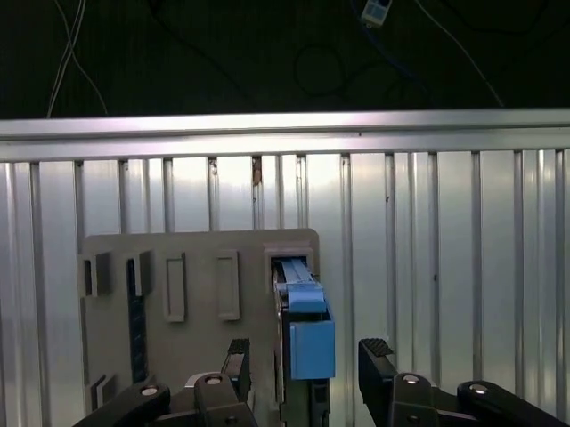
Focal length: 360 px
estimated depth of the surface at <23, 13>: 112.2 centimeters
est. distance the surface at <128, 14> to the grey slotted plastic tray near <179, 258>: 114.8 centimeters
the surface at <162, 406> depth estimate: 10.6 centimeters
